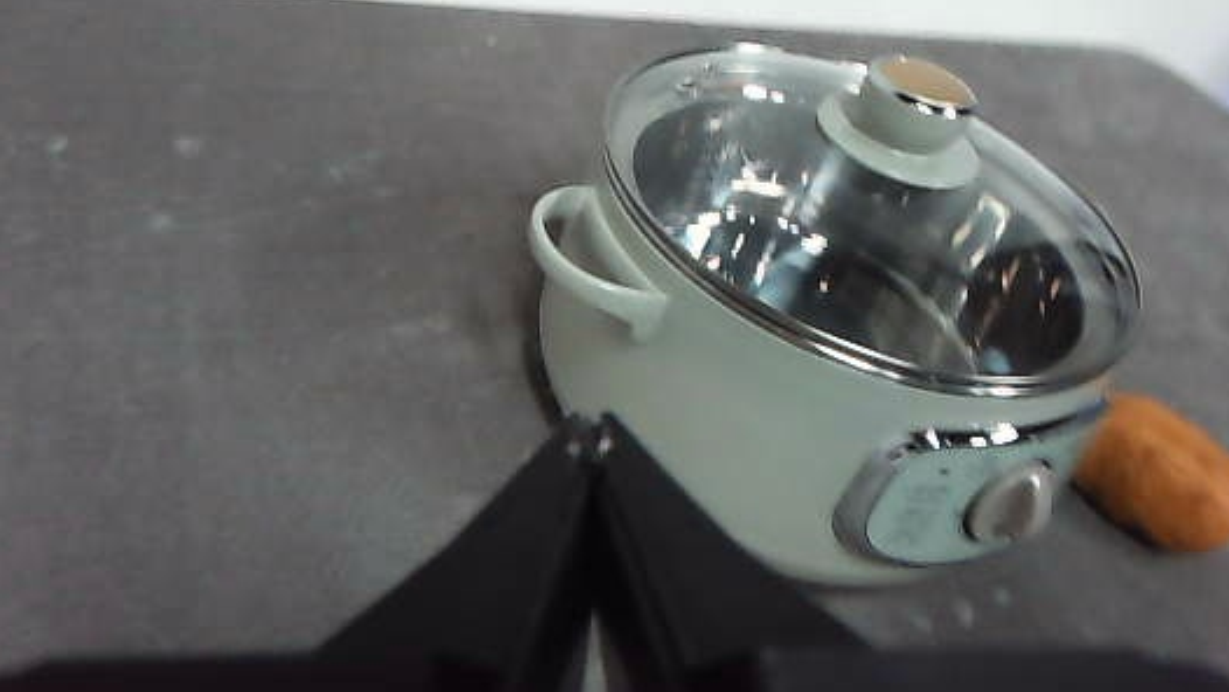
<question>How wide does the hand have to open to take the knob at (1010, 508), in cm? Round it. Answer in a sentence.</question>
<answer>The span of the knob at (1010, 508) from edge to edge is 3 centimetres.</answer>
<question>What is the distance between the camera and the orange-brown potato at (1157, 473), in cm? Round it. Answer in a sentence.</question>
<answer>The z-distance from the camera to the orange-brown potato at (1157, 473) is 50 centimetres.</answer>
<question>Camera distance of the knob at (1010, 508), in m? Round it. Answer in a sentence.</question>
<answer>The knob at (1010, 508) appears at a camera distance of 0.39 metres.</answer>
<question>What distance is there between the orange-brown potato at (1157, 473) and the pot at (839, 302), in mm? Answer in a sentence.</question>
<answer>The real-world distance between the orange-brown potato at (1157, 473) and the pot at (839, 302) is approximately 166 millimetres.</answer>
